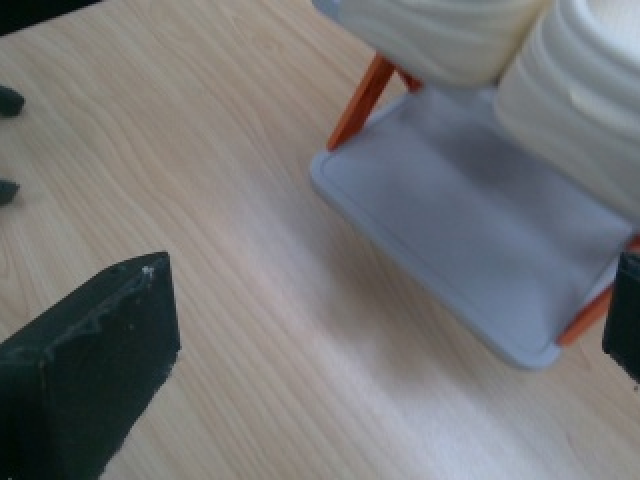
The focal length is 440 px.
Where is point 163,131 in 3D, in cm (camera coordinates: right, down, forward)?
(-13.9, -9.7, 39.8)

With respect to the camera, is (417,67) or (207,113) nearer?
(417,67)

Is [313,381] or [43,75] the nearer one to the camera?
[313,381]

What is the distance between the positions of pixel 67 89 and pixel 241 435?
0.352 meters

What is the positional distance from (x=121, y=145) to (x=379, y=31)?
0.264 metres

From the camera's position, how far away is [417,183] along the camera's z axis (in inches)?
14.34

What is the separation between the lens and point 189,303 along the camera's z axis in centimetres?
32.3

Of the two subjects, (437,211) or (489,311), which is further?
(437,211)

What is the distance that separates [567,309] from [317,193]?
8.45 inches

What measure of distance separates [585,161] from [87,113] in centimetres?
40.4

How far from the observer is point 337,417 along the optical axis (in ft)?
0.939

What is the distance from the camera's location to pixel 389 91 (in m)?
0.422

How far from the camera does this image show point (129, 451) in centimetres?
27.8

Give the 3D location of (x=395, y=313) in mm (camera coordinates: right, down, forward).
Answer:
(56, 54, 319)

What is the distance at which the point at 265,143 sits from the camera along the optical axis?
0.392 meters

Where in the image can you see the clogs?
(619, 91)

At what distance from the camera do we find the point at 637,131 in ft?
0.527

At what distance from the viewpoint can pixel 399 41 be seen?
0.221 m
